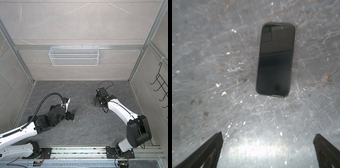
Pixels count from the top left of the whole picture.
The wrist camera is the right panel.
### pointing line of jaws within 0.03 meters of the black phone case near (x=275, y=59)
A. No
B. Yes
A

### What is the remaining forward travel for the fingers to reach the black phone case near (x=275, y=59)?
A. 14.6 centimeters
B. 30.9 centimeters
A

